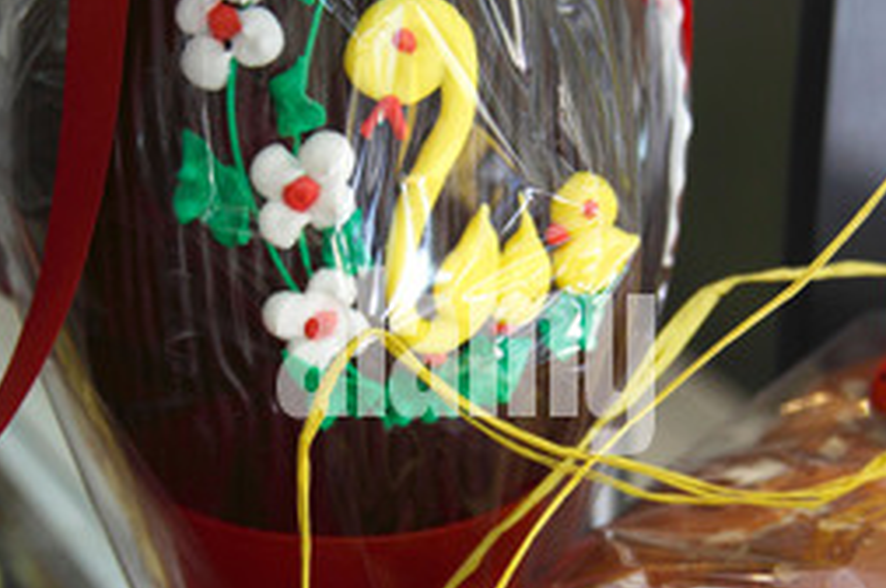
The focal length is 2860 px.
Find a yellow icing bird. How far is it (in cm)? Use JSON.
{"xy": [407, 78], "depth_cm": 68.2}
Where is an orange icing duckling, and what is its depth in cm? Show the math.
Pixel: (586, 236)
Edges: (583, 176), (593, 292)
Apparent size = sqrt((593 - 583)^2 + (292 - 176)^2) = 116 px
True size ≈ 2.9 cm
Depth = focal length * true size / apparent size = 2860 * 2.9 / 116 = 71.5 cm
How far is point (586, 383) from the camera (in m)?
0.74
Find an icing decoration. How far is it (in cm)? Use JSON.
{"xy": [400, 89], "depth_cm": 68.2}
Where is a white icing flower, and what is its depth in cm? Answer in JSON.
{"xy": [229, 26], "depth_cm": 67.9}
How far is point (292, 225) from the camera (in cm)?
68.4
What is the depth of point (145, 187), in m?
0.70
